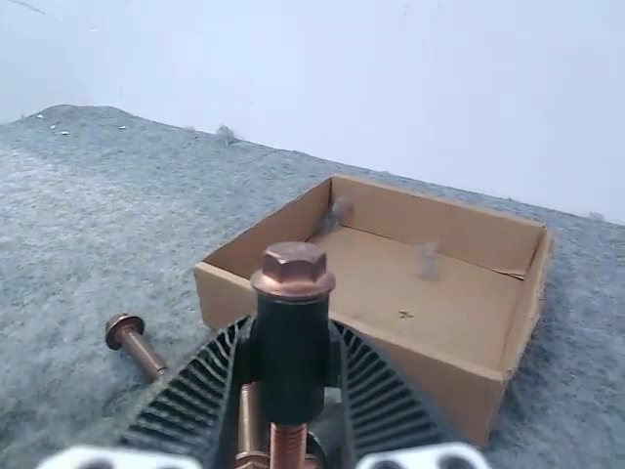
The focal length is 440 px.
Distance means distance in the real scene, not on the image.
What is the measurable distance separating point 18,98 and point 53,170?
40.6 centimetres

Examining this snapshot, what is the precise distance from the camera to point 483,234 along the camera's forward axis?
0.986 feet

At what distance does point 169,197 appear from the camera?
390mm

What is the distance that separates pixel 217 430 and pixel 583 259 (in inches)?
12.15

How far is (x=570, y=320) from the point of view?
25.4 cm

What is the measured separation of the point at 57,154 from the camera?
483 mm

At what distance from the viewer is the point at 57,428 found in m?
0.190

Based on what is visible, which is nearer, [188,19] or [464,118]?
[464,118]

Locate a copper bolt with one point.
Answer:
(294, 270)

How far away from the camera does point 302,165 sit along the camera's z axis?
461 mm

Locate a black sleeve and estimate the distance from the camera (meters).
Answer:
(292,348), 0.109 meters

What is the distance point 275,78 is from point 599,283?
356 millimetres

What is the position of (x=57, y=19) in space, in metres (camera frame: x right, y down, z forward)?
(-0.369, -0.300, 0.610)

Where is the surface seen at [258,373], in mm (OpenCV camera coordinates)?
(-17, 36, 115)

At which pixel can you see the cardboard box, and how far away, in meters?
(460, 375), 0.175 meters

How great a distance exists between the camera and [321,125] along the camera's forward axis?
0.466 m

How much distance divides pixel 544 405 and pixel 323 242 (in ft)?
0.580

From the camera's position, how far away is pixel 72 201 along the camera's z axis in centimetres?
38.1

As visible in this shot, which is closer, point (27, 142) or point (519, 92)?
point (519, 92)

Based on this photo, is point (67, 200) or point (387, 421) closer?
point (387, 421)
